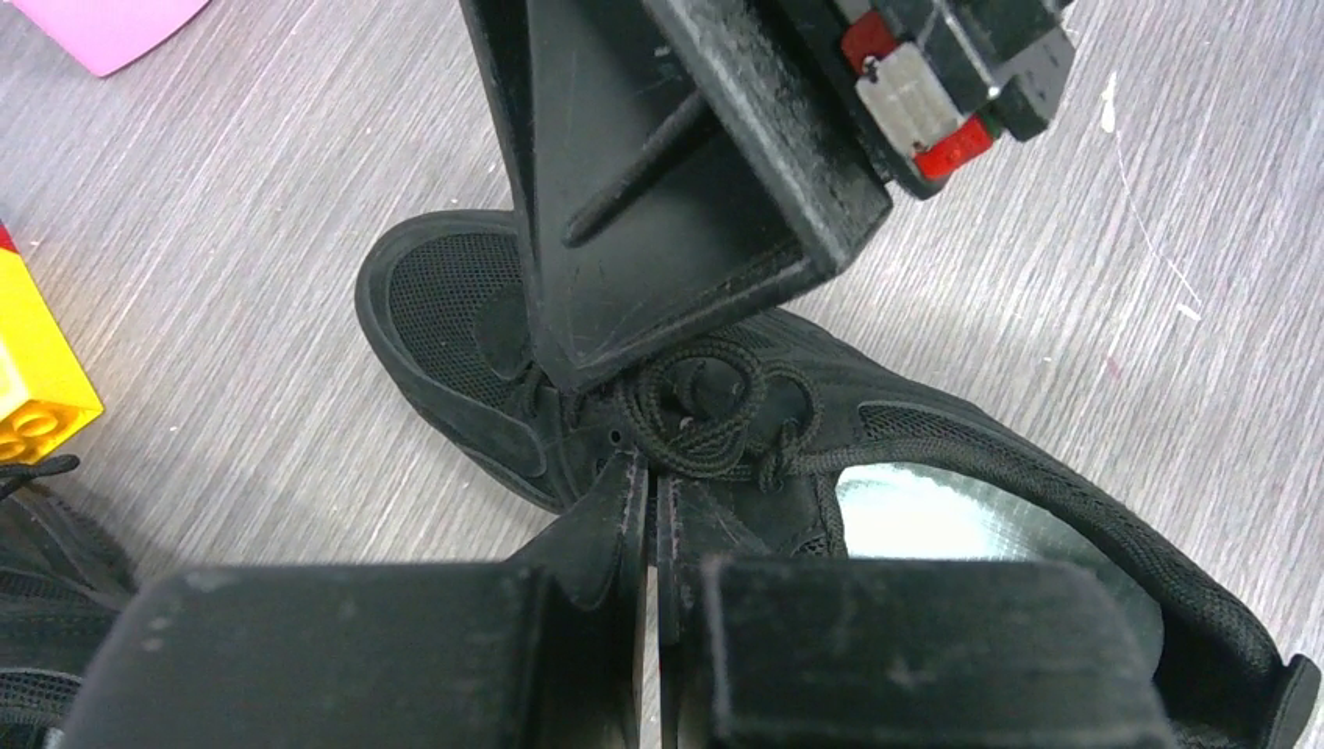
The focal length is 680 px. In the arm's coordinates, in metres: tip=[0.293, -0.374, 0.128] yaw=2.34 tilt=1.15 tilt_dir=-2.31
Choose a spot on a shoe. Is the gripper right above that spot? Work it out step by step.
Shoe: pixel (770, 420)
Going straight down, the gripper lands at: (692, 503)
Offset right in the picture ≈ 0.028 m
Offset up in the picture ≈ 0.010 m
Picture right, in the arm's axes = (cos(yaw), sin(yaw)) = (cos(2.34), sin(2.34)) = (-0.696, 0.718)
Picture up, in the arm's axes = (-sin(yaw), cos(yaw)) = (-0.718, -0.696)
Move = offset right × picture right + offset up × picture up = 0.028 × (-0.696, 0.718) + 0.010 × (-0.718, -0.696) = (-0.027, 0.013) m
New position = tip + move = (0.293, -0.374) + (-0.027, 0.013) = (0.266, -0.361) m
Length of the move = √((-0.027)² + 0.013²) = 0.030 m
Lined up (within 0.02 m)? 0.030 ≥ 0.02, so no
